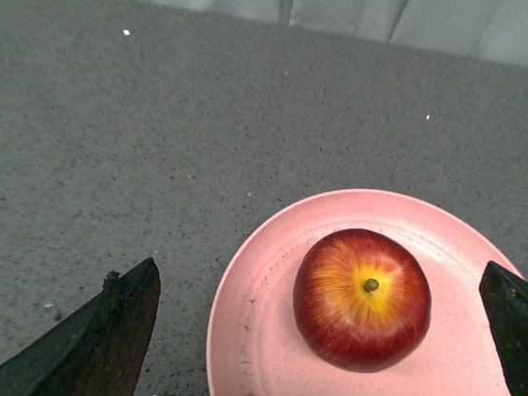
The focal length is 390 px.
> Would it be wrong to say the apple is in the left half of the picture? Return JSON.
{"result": "yes"}
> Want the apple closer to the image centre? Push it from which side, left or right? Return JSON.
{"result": "right"}
